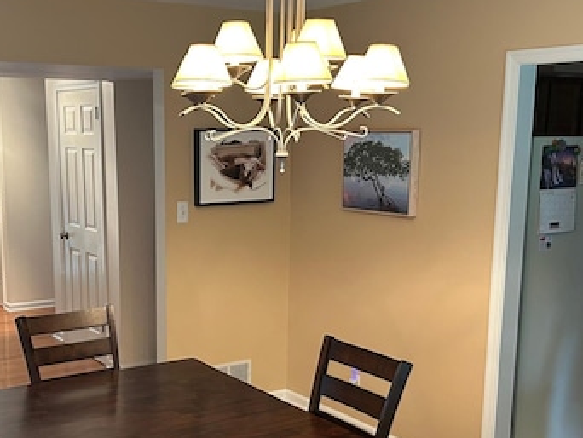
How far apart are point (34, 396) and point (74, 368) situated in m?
2.96

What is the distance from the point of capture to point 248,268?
461cm

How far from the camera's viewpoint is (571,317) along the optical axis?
394 cm

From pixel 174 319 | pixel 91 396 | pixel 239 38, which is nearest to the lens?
pixel 239 38

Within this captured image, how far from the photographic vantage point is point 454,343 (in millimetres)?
3782

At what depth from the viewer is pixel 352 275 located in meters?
4.30

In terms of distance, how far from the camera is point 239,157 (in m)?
4.50

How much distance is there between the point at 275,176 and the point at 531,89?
5.38ft

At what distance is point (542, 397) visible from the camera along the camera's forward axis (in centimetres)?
387

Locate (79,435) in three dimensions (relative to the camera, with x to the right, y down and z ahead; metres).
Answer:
(-0.65, 0.66, 2.29)

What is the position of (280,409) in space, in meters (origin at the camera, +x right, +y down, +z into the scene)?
(-0.04, 0.65, 2.59)

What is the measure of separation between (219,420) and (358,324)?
1.91 meters

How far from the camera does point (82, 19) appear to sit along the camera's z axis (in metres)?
3.84

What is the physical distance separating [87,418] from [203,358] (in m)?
2.09

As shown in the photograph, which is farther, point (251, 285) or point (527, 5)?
point (251, 285)

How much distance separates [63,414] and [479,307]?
2.02 metres

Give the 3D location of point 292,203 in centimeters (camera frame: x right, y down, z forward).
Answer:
(0, -9, 470)

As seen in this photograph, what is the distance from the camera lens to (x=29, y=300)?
727cm

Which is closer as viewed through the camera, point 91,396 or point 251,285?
point 91,396

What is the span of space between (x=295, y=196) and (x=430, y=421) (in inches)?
60.4

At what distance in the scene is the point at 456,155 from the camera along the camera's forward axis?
146 inches

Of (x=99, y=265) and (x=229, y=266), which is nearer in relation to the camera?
(x=229, y=266)

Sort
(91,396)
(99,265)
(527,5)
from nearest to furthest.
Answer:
(91,396)
(527,5)
(99,265)
